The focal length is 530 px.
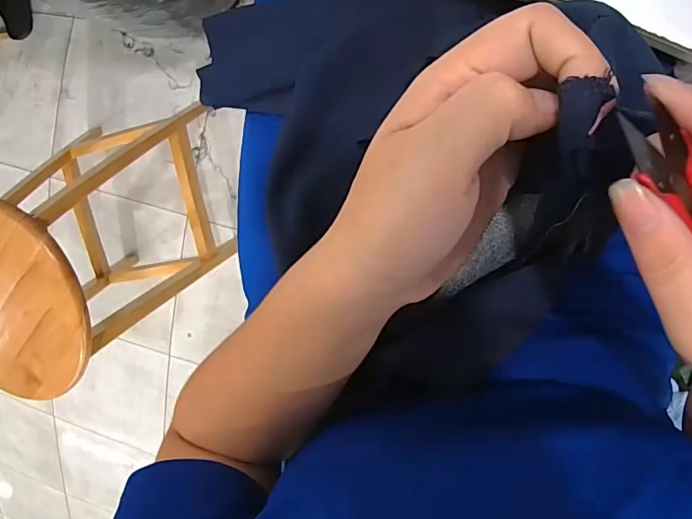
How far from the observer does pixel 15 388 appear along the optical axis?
23.65 inches

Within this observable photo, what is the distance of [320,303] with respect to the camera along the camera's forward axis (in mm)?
204

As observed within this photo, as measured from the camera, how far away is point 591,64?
13.5cm

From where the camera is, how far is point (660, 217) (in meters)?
0.139

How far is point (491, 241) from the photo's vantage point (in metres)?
0.260

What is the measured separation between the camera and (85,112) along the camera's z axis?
3.485ft

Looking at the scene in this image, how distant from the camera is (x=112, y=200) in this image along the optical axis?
113.1 centimetres

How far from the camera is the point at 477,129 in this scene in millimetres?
142
